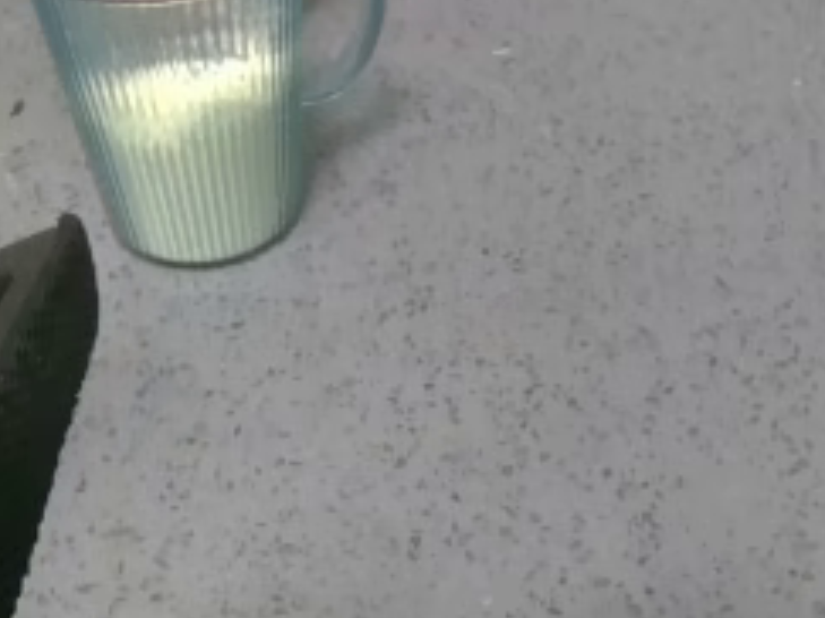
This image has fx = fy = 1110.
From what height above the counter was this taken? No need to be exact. 27 centimeters
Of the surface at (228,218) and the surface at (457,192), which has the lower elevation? the surface at (457,192)
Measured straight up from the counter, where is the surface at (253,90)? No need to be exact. 7 centimeters
